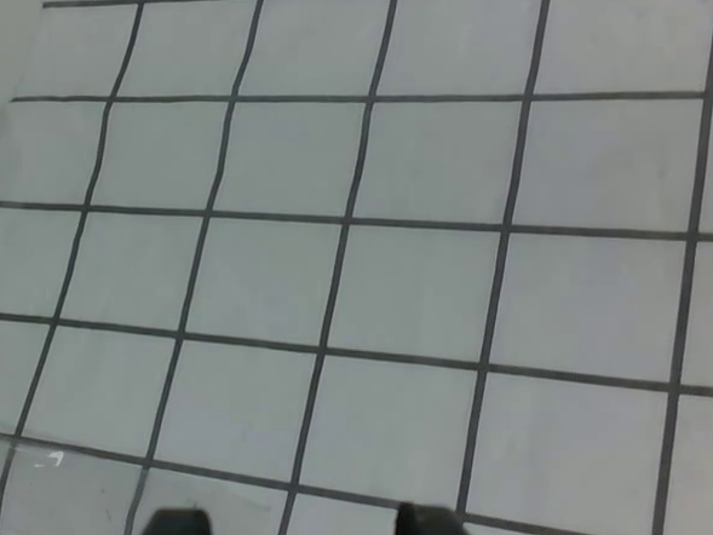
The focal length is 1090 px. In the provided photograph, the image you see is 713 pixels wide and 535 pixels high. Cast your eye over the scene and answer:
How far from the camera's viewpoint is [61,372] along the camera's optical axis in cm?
34.9

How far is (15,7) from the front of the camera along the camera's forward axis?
0.42 m

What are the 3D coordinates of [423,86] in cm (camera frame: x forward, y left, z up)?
(34.6, -2.0, 5.6)

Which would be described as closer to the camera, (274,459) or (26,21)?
(274,459)

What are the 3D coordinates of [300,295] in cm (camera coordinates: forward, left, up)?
(33.2, 1.7, -0.9)

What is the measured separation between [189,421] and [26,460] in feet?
0.19

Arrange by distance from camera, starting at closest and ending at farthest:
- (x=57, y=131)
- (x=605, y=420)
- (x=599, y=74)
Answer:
(x=605, y=420) < (x=599, y=74) < (x=57, y=131)

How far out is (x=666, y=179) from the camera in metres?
0.31

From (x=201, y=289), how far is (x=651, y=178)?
0.14 m

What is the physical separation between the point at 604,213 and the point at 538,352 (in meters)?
0.04

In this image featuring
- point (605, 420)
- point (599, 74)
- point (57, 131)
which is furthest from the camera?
point (57, 131)

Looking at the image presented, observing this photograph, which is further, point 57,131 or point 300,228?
point 57,131

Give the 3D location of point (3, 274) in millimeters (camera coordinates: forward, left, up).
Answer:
(372, 123, -2)

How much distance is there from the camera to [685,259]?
30.0cm

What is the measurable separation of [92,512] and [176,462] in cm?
3.1

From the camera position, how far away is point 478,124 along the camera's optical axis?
1.100ft

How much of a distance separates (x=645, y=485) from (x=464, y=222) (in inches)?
3.56

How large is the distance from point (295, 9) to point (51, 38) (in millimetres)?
100

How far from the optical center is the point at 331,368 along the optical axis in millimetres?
320

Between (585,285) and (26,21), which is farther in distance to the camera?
(26,21)

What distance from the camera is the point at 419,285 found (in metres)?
0.32

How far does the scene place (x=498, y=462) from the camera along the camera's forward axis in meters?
0.29

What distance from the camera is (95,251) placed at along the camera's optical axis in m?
0.36
